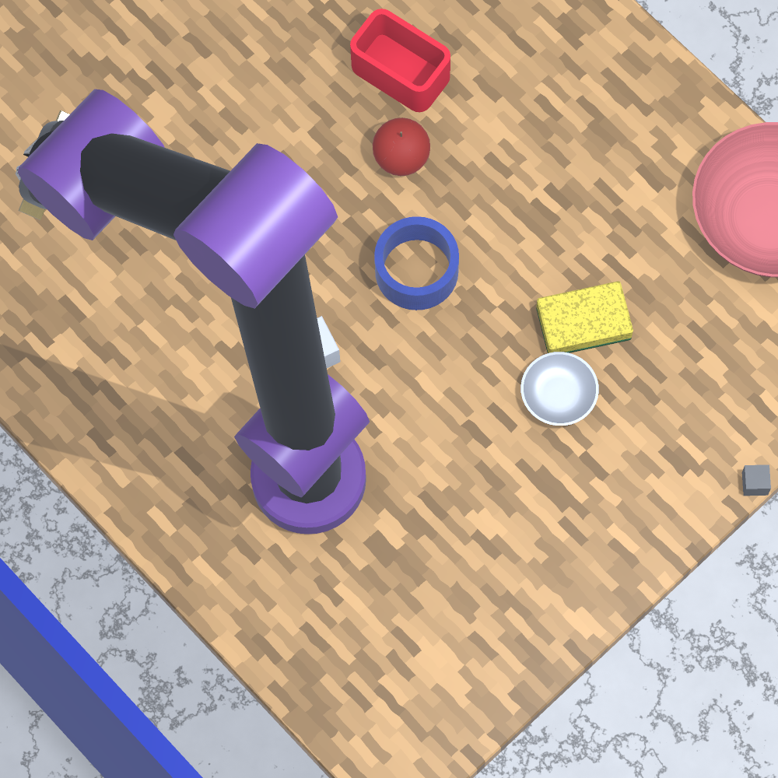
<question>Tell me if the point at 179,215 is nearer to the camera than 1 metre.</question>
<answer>no</answer>
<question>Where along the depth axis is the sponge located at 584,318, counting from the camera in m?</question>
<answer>roughly 3.07 metres</answer>
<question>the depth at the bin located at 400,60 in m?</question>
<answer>roughly 3.20 metres</answer>
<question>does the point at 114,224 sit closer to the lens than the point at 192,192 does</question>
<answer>no</answer>
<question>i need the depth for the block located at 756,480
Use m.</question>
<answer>roughly 3.01 metres</answer>
